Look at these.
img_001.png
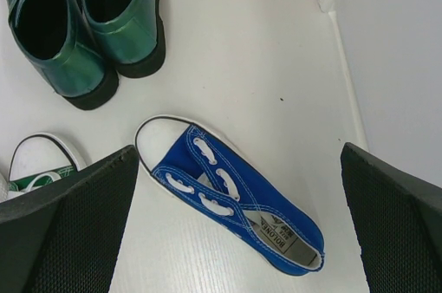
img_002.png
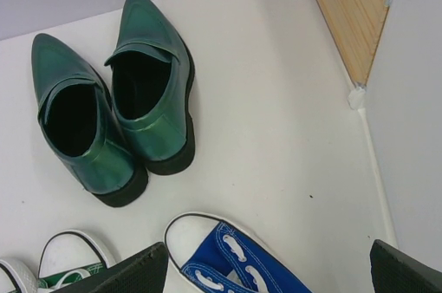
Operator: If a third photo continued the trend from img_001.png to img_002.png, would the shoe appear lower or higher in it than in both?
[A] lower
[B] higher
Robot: A
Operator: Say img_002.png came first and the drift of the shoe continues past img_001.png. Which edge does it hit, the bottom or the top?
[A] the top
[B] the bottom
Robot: A
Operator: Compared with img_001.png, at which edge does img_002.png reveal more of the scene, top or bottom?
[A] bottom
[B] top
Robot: B
